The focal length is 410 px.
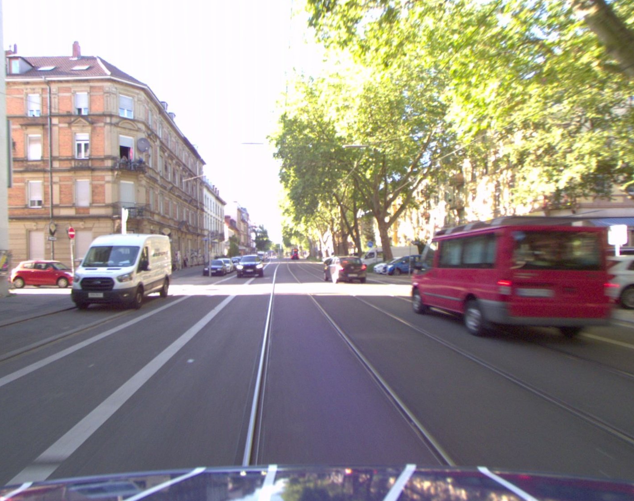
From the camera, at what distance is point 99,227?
29498mm

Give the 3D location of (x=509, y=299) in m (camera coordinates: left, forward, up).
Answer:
(-2.90, 6.64, -0.77)

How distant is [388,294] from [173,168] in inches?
1268

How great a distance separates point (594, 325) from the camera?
6364 mm

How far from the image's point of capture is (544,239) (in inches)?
251

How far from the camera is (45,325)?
982 centimetres

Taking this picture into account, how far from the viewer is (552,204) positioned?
1177 inches

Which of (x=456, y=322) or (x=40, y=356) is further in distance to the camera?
(x=456, y=322)

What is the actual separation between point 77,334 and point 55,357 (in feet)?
6.87

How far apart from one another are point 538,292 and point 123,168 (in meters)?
30.4

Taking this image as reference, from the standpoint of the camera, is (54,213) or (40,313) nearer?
(40,313)

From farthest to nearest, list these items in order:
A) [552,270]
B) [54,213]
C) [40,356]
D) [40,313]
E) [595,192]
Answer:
1. [595,192]
2. [54,213]
3. [40,313]
4. [40,356]
5. [552,270]

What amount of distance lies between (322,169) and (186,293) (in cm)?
1972

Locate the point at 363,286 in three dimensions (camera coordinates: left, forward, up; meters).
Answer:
(-2.11, 20.70, -1.82)

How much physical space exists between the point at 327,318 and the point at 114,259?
804 centimetres

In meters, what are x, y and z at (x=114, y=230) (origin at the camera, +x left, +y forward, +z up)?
(15.58, 29.64, 1.57)

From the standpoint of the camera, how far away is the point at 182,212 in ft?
148

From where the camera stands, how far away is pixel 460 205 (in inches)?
1912

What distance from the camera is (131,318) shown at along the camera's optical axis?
11217 millimetres

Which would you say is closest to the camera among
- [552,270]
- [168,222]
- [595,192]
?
[552,270]

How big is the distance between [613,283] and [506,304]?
1.43m

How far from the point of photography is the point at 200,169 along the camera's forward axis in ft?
181

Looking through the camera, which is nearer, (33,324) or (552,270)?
(552,270)
